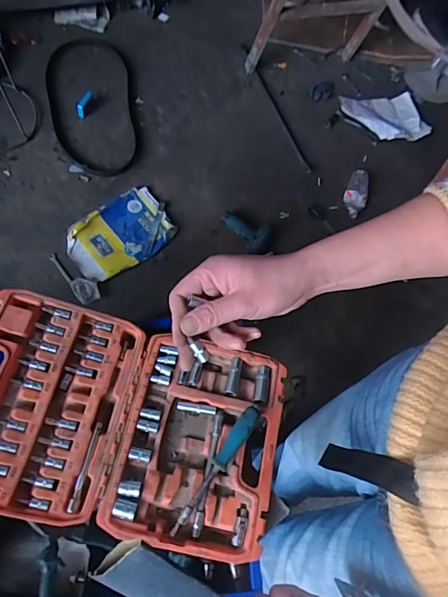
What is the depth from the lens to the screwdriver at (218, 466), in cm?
49.1
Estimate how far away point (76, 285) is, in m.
1.276
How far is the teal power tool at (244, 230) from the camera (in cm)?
144.8
